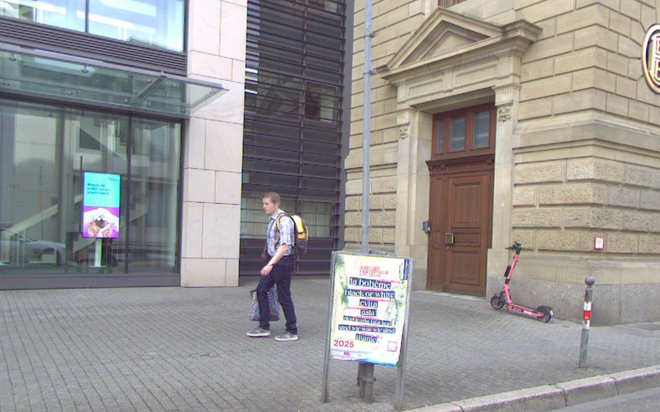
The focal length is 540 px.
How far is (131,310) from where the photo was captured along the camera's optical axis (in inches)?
291

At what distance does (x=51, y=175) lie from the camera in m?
27.4

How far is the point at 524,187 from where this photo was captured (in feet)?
33.8

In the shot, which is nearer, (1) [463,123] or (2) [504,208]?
(2) [504,208]

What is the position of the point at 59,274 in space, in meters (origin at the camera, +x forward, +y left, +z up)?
(9.56, 5.05, -1.22)

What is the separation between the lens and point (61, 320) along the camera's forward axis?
21.5 ft

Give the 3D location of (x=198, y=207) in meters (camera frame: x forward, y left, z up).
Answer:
(10.94, 2.73, -0.03)

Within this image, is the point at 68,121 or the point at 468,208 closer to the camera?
the point at 468,208

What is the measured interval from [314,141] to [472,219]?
14.6 ft

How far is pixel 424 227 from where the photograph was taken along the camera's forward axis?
12.7 m

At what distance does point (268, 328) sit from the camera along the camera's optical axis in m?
6.86

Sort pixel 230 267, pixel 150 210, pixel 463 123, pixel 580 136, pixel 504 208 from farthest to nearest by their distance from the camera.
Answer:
pixel 150 210 > pixel 463 123 > pixel 230 267 > pixel 504 208 > pixel 580 136

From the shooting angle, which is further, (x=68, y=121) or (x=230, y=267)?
(x=68, y=121)

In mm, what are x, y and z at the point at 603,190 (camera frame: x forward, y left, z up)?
(9783, -4691, 241)

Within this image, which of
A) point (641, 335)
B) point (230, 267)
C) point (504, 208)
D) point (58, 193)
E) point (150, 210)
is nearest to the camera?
point (641, 335)

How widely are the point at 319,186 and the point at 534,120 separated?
544cm

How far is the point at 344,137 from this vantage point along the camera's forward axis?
1424 centimetres

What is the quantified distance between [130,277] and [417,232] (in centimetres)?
641

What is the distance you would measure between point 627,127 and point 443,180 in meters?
3.65

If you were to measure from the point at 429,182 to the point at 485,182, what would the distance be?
4.75 ft

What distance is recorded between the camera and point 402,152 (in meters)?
12.5

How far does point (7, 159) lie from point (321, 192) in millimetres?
17533

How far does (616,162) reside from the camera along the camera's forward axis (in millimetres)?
9973
